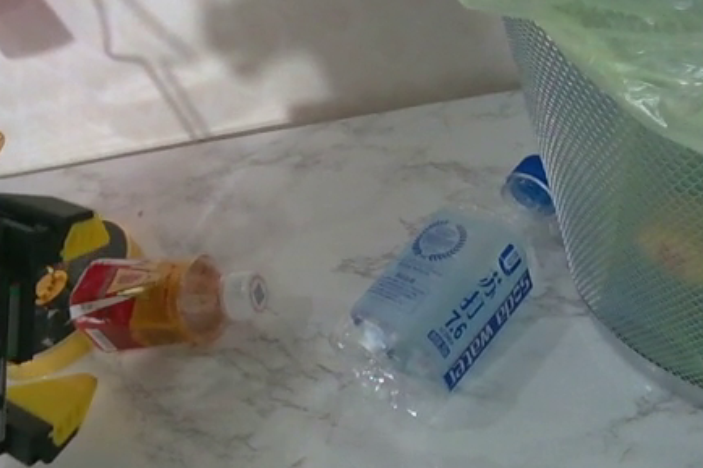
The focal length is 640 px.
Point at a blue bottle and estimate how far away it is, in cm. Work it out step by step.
Location: (449, 302)
Opposite edges: (415, 236), (511, 318)
Apparent span = √((511 − 415)² + (318 − 236)²) = 126 px
True span ≈ 6.5 cm
Distance = focal length × true span ÷ apparent span = 640 × 6.5 ÷ 126 = 33.0 cm
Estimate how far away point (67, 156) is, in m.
0.706
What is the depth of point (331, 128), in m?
0.538
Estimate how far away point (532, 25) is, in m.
0.181
